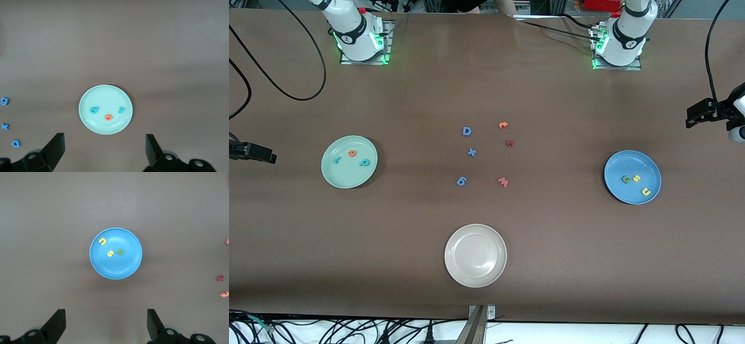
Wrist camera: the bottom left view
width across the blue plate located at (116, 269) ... 20cm.
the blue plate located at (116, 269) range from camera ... 55cm.
